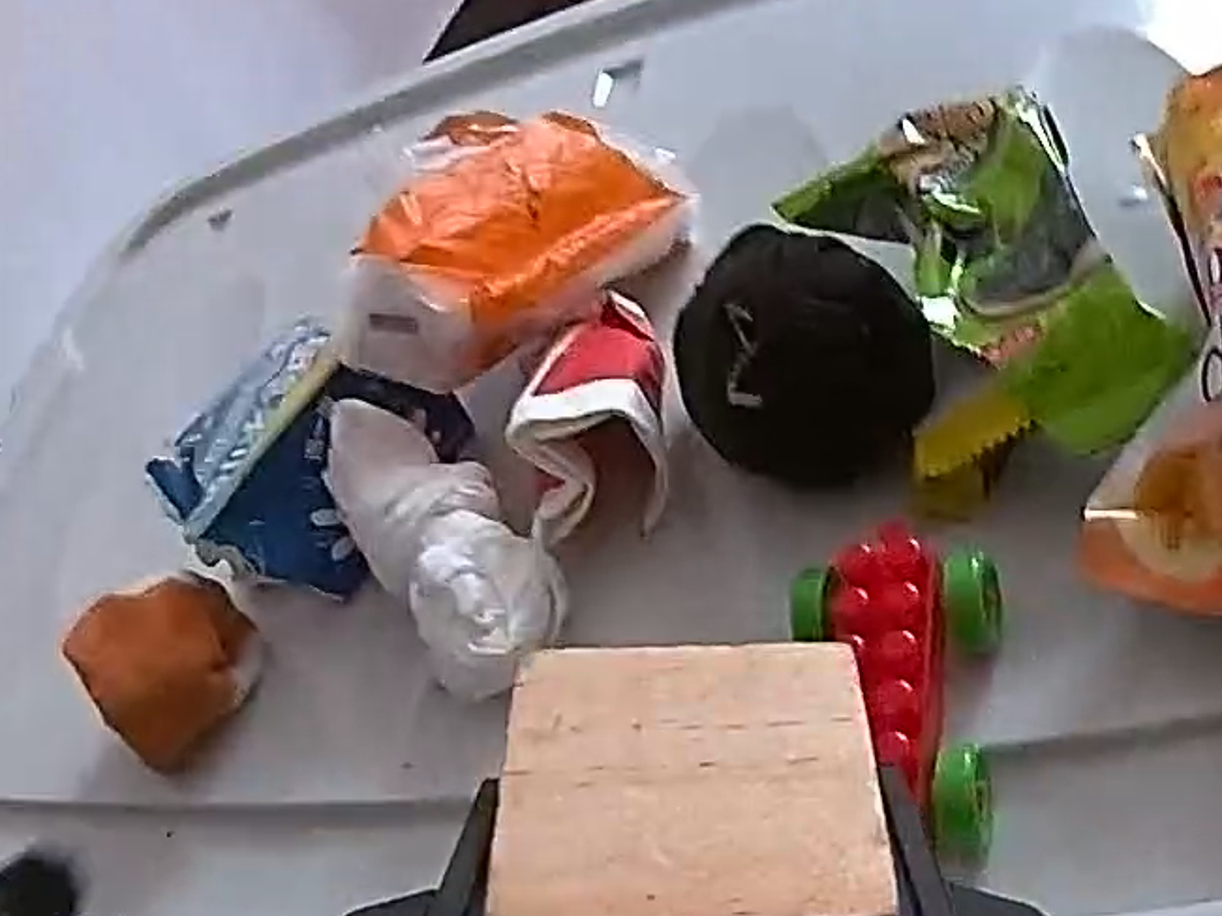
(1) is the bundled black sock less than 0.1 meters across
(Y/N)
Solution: Y.
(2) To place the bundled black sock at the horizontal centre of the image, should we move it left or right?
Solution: Left.
